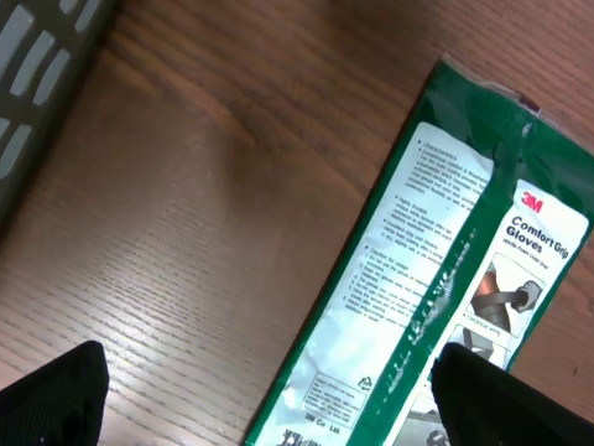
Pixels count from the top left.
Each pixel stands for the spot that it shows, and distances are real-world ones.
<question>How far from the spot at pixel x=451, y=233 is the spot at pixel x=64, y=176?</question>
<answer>8.7in</answer>
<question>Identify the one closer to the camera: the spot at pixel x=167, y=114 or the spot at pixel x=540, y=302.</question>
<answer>the spot at pixel x=167, y=114</answer>
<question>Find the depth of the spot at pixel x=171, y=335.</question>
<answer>9.0in</answer>
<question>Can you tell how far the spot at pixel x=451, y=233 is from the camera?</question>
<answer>9.4in</answer>
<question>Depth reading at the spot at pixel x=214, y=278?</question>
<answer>9.1in</answer>
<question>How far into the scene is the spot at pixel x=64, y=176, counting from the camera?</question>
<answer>8.4in</answer>
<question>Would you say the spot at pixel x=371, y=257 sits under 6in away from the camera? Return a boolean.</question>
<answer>false</answer>
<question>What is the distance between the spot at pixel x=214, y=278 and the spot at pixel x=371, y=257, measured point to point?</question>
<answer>3.6in</answer>
